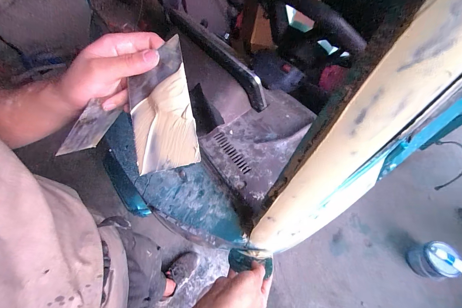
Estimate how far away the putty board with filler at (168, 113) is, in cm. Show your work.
Edge pixels: (161, 45), (180, 167)
Actual size ≈ 13.6 cm
Size in the image = √((180 - 161)² + (167 - 45)²) = 123 px
Focal length ≈ 230 px
Distance from the camera = focal length · actual size / size in the image = 230 · 13.6 / 123 = 25.4 cm
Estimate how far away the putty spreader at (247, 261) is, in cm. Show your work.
Edge pixels: (227, 258), (273, 269)
Actual size ≈ 10.0 cm
Size in the image = √((273 - 227)² + (269 - 258)²) = 47 px
Distance from the camera = focal length · actual size / size in the image = 230 · 10.0 / 47 = 48.9 cm
